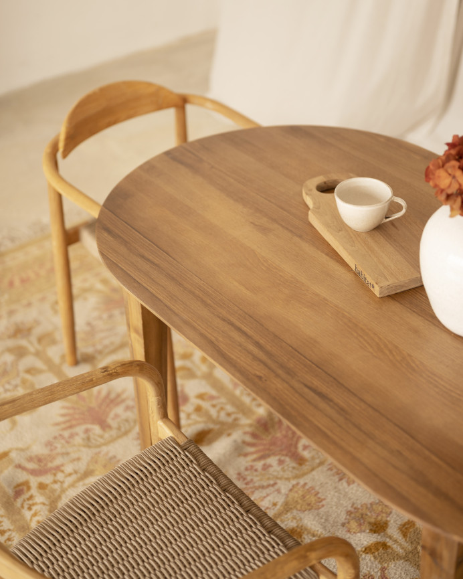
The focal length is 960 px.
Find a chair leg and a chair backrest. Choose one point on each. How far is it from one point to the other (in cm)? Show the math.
Chair leg: at (63, 274), depth ≈ 226.3 cm
Chair backrest: at (132, 107), depth ≈ 224.9 cm
Offset across the image ≈ 42.6 cm
Depth offset = 226.3 - 224.9 = 1.4 cm
Distance = √(offset across the image² + depth offset²) = √(42.6² + 1.4²) = 42.6 cm
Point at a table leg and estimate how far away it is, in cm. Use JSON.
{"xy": [156, 355], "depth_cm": 192.9}
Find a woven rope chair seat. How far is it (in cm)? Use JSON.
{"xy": [158, 523], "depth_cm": 161.9}
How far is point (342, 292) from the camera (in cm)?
169.7
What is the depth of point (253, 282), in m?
1.719
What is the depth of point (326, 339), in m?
1.615
